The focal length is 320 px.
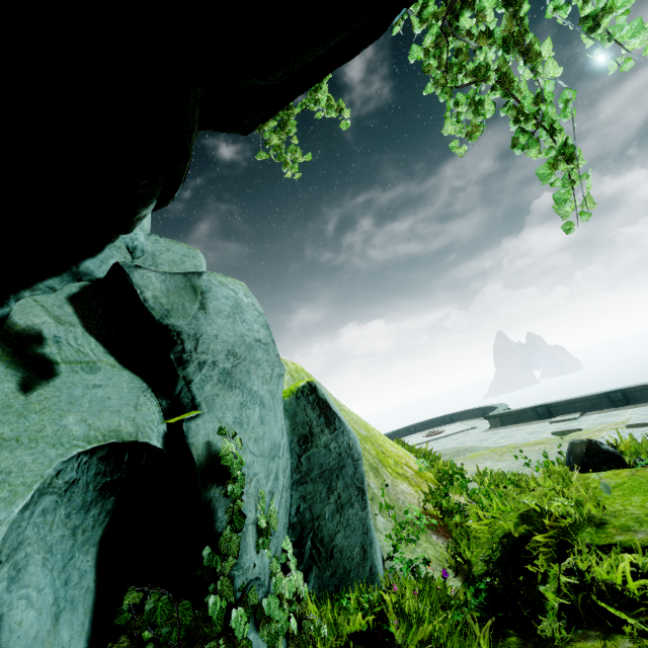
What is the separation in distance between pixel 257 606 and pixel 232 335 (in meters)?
2.64

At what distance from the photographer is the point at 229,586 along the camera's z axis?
264cm

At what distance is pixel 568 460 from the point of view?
5.48 meters

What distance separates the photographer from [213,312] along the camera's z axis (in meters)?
3.90

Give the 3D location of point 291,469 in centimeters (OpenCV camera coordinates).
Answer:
(-43, 188, 420)

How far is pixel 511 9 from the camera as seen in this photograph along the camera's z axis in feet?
9.84

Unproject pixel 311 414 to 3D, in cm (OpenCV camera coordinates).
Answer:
(-18, 131, 468)

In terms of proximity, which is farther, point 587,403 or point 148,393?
point 587,403

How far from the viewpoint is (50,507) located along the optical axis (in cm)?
222

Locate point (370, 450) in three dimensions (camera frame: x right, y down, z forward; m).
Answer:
(0.97, 2.66, 6.84)

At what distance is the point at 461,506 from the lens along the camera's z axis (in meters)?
5.84

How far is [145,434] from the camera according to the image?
283 centimetres

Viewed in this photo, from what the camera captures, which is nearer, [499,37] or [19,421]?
[19,421]

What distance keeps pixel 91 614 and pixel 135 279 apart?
2877mm

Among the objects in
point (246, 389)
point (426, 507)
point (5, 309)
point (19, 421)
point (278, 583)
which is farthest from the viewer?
point (426, 507)

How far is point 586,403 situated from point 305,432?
20.1 meters

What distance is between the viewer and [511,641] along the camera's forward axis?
2971mm

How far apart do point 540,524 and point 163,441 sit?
13.8ft

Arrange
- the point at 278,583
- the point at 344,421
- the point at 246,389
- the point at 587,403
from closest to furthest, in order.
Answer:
the point at 278,583 → the point at 246,389 → the point at 344,421 → the point at 587,403

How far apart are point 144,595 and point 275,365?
8.85ft

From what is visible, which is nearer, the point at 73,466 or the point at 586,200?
the point at 73,466

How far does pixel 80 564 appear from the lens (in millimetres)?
2393

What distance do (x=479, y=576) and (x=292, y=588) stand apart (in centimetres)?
242
